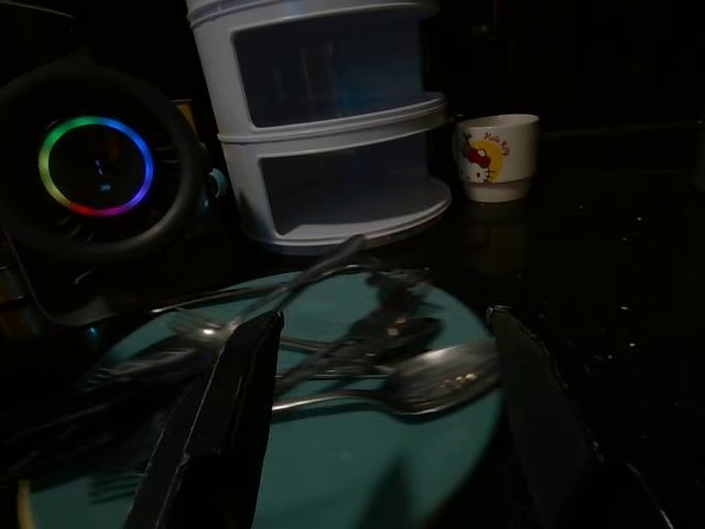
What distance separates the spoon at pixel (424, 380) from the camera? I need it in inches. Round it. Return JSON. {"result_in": 9}
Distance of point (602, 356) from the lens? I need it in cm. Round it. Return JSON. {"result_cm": 23}
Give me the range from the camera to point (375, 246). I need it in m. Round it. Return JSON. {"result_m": 0.41}
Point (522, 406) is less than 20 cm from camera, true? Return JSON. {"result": true}
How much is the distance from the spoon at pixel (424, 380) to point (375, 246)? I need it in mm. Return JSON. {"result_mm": 207}
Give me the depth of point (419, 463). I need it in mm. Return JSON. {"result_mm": 179}
